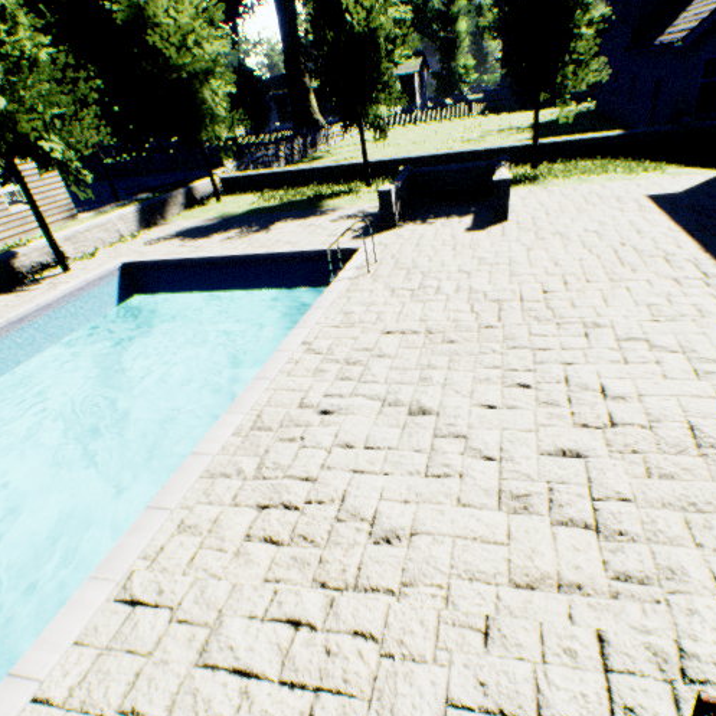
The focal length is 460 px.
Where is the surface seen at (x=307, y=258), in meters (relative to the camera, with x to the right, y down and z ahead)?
(-1.31, -2.62, 12.84)

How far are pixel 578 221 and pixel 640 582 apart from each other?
10364 millimetres

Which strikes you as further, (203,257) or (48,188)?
(48,188)

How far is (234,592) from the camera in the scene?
3.80 m

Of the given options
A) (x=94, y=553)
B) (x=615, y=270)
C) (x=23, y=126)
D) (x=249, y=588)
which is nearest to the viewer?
(x=249, y=588)

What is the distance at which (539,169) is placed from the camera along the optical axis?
18.0 meters

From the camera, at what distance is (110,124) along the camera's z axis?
41395mm

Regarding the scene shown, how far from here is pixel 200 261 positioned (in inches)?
543

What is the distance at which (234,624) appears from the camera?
11.6 ft

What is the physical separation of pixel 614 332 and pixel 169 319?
13.0 metres

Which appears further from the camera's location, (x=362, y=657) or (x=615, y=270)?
(x=615, y=270)

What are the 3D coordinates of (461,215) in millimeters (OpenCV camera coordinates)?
(3080, -4117, 13732)

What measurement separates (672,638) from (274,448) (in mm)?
4133

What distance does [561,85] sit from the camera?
16542 millimetres

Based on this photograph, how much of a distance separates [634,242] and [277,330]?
9.64m

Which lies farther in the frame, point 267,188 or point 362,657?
point 267,188

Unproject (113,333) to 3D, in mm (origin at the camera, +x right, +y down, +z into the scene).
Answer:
(-7101, -641, 14119)

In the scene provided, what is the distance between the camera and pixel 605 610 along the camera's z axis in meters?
3.10

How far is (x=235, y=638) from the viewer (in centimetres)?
344

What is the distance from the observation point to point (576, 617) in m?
3.10

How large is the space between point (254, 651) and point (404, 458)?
2311 millimetres

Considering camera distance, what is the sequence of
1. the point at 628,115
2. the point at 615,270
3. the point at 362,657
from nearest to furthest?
1. the point at 362,657
2. the point at 615,270
3. the point at 628,115

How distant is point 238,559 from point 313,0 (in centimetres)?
1933
